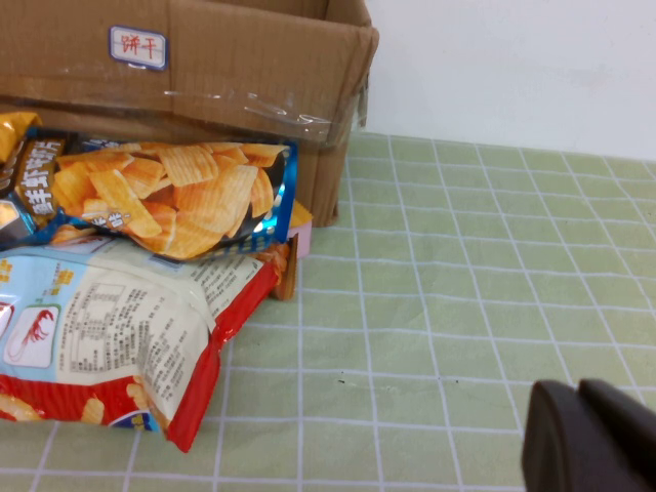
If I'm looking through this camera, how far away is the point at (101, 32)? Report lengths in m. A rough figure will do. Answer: About 0.42m
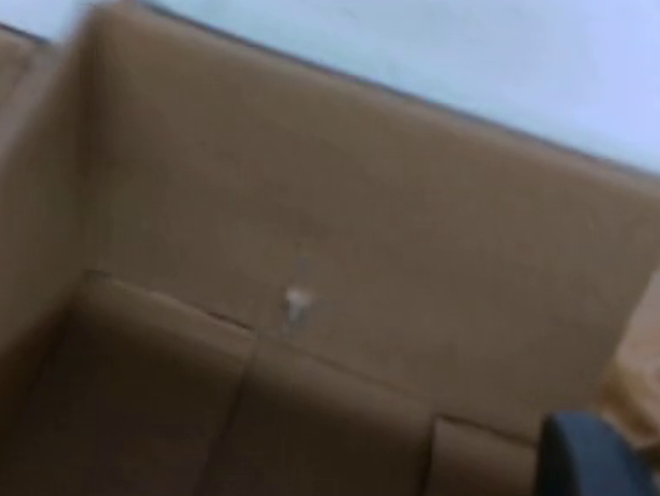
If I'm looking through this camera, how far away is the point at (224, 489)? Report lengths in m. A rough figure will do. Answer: About 0.44m
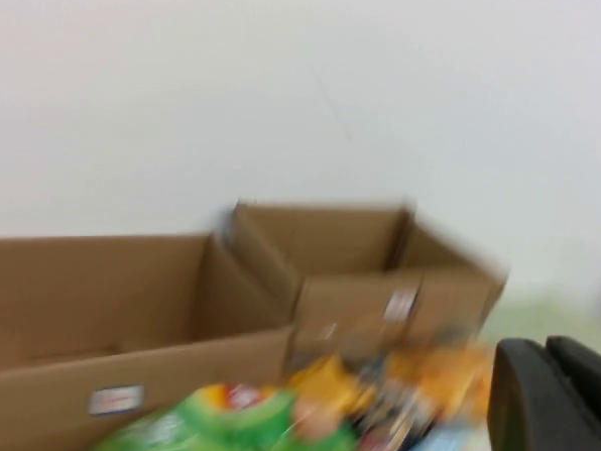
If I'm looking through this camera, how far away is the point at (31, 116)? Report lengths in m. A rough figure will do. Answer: About 0.58m
